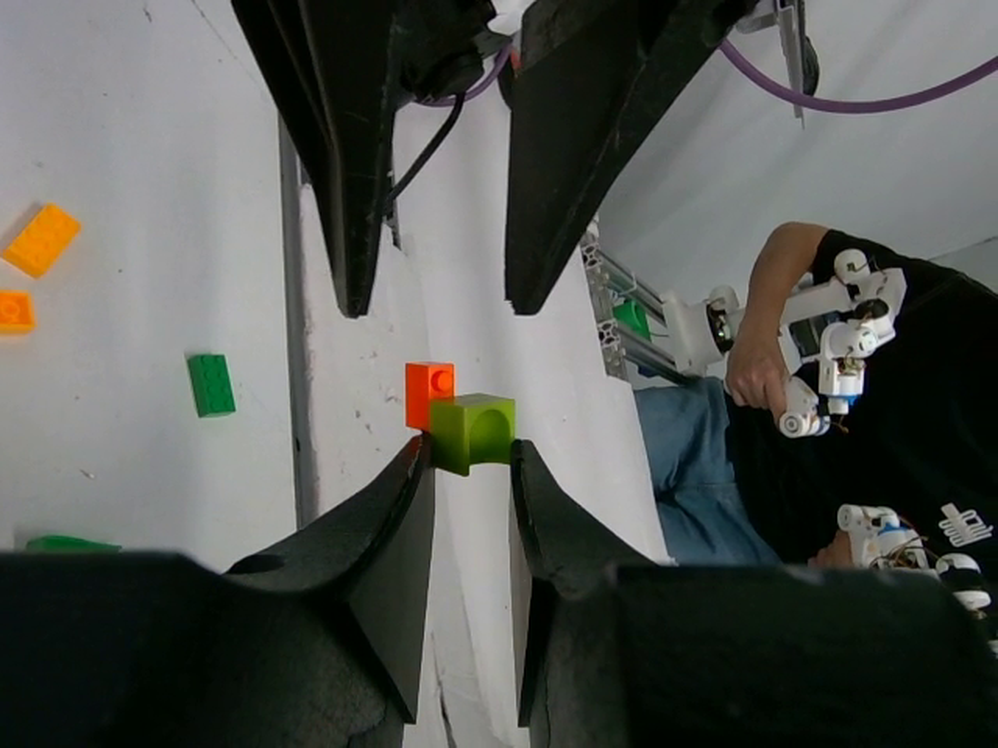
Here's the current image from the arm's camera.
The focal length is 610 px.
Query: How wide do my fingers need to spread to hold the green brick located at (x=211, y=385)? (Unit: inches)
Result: 0.7in.
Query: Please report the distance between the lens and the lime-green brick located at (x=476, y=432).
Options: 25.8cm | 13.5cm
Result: 13.5cm
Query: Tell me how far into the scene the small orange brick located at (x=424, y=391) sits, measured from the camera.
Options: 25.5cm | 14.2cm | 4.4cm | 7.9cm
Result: 14.2cm
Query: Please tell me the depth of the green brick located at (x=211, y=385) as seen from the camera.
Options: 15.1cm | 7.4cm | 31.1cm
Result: 31.1cm
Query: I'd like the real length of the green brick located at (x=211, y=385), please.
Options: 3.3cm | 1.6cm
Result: 3.3cm
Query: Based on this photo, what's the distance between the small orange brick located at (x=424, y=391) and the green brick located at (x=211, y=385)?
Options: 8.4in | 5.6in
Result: 8.4in
